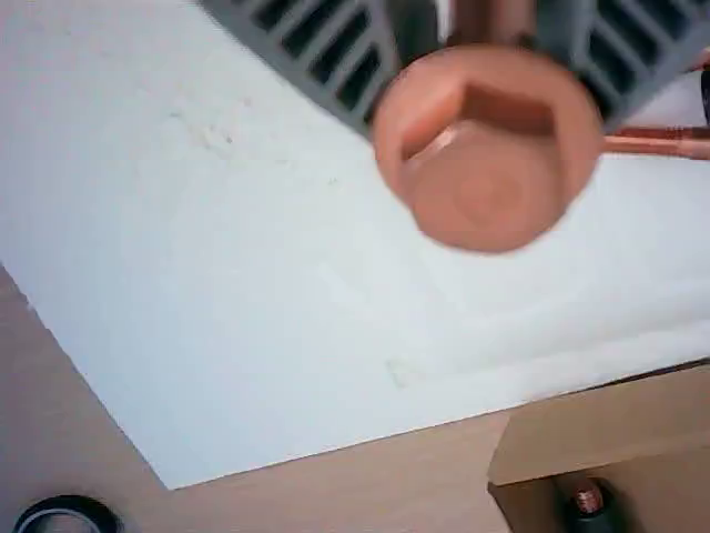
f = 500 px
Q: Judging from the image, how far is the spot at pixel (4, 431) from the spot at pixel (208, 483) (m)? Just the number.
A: 0.112
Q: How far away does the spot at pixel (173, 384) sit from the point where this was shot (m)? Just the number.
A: 0.266
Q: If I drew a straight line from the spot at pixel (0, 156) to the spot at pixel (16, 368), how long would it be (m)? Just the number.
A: 0.116
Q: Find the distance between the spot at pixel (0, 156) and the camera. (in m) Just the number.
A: 0.235
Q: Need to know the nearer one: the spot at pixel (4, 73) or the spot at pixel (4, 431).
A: spot at pixel (4, 73)
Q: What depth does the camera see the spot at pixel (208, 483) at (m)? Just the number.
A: 0.279
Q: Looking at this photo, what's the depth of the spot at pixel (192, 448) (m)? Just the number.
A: 0.273
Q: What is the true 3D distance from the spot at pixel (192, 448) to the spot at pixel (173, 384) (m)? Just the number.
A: 0.038
